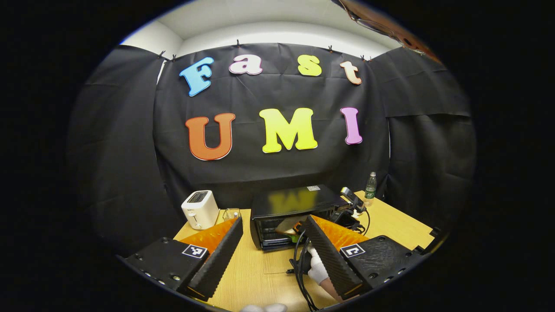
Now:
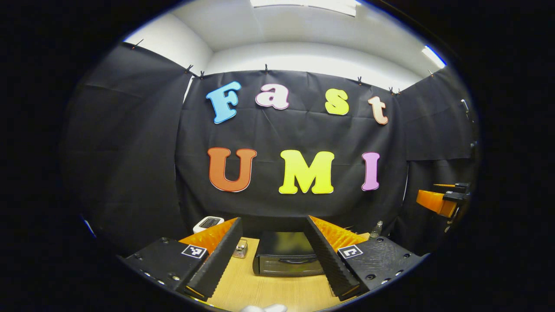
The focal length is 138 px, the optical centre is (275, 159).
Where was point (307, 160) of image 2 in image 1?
[286, 117]
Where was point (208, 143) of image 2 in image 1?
[185, 116]
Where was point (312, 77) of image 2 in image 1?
[283, 47]
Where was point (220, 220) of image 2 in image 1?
[208, 194]
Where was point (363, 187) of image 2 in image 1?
[347, 140]
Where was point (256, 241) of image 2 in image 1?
[248, 210]
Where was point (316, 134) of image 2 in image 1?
[292, 93]
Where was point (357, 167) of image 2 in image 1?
[337, 121]
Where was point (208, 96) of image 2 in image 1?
[181, 74]
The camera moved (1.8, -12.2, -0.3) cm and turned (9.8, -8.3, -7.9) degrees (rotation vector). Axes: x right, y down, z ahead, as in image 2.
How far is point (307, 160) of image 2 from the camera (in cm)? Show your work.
Same point in image 1: (286, 117)
Lens distortion: too large to triangulate
Estimated depth: about 77.5 cm
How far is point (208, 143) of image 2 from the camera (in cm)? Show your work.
Same point in image 1: (185, 116)
Lens distortion: too large to triangulate
Estimated depth: about 78.9 cm
